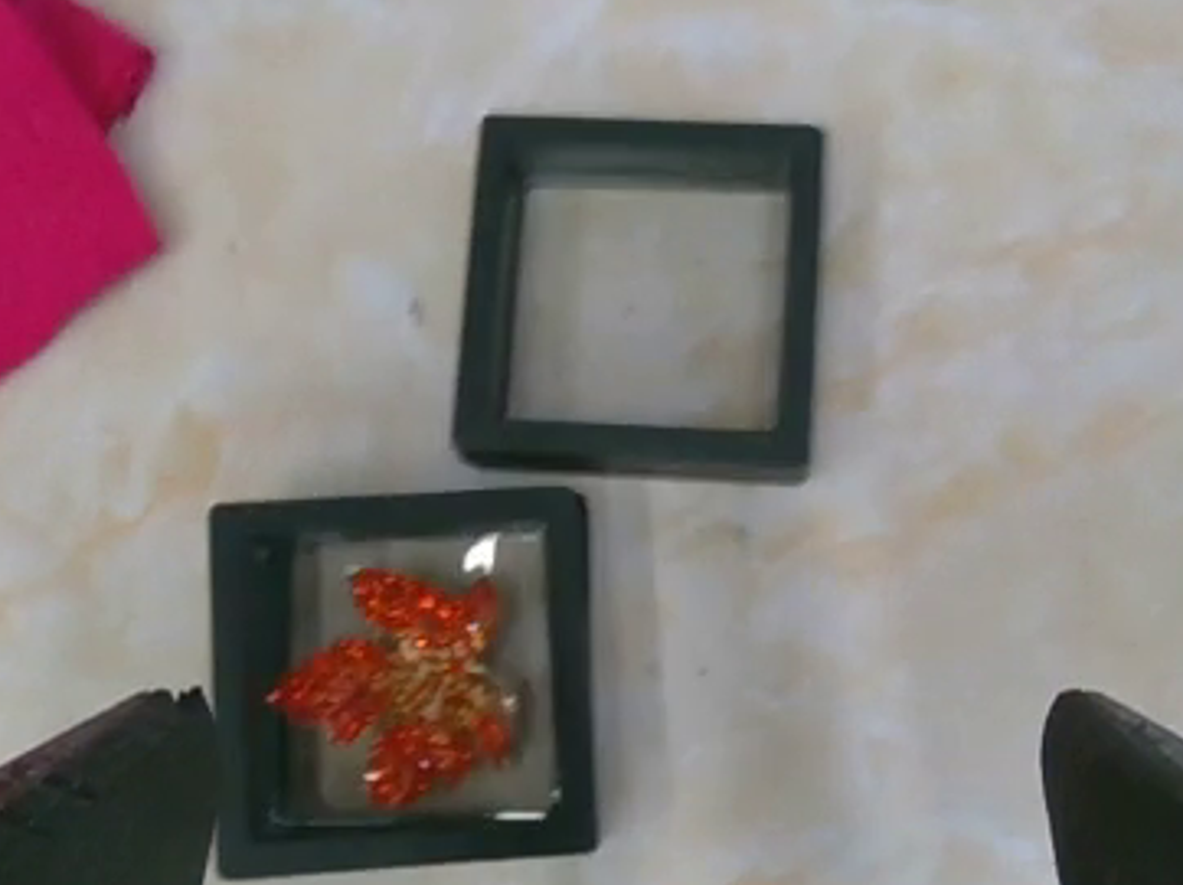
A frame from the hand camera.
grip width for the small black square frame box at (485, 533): 7 cm
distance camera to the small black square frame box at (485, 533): 28 cm
